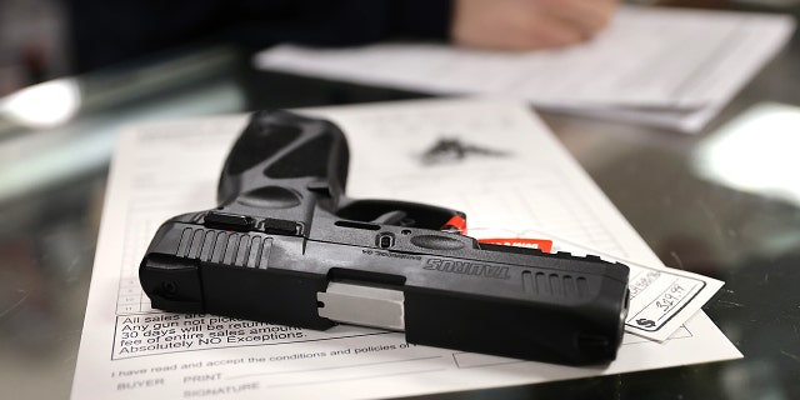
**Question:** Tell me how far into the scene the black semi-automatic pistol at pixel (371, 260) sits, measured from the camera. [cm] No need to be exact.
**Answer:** About 42 cm.

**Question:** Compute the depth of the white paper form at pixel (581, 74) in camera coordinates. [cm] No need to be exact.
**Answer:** That's 64 cm.

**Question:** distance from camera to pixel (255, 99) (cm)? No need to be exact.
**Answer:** Roughly 63 cm.

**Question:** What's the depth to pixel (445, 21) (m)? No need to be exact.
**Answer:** The camera is 0.69 m from pixel (445, 21).

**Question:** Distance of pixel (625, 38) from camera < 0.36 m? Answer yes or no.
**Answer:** no

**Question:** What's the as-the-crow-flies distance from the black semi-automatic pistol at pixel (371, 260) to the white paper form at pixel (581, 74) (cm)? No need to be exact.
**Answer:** 26 cm or so.

